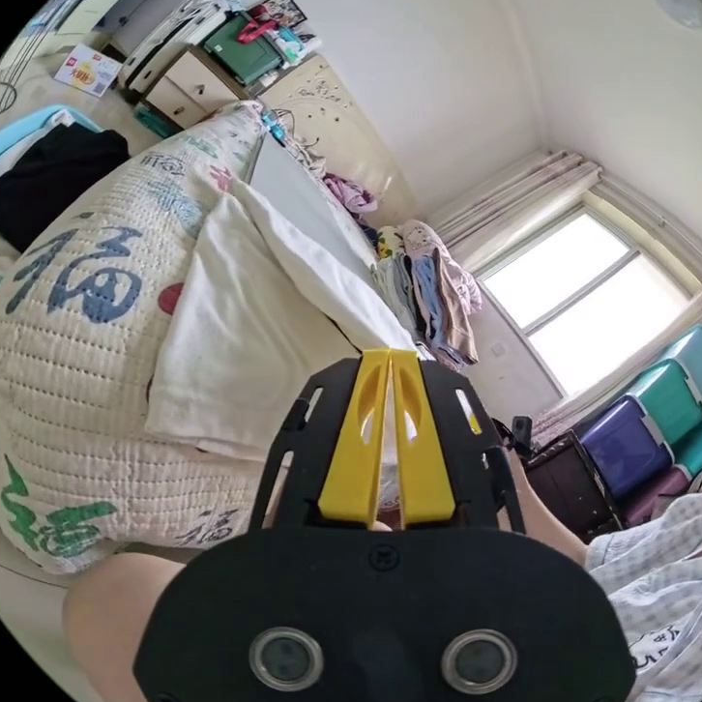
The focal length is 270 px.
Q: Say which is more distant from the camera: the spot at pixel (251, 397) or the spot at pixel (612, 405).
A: the spot at pixel (612, 405)
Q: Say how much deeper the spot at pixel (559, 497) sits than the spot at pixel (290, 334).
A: 73.2 cm
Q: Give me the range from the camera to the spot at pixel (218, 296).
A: 22.4 cm
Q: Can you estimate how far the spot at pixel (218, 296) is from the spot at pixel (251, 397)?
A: 9.4 cm
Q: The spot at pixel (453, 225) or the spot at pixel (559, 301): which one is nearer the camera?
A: the spot at pixel (559, 301)
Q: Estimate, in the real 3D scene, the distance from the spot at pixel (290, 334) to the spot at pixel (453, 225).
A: 308.4 cm
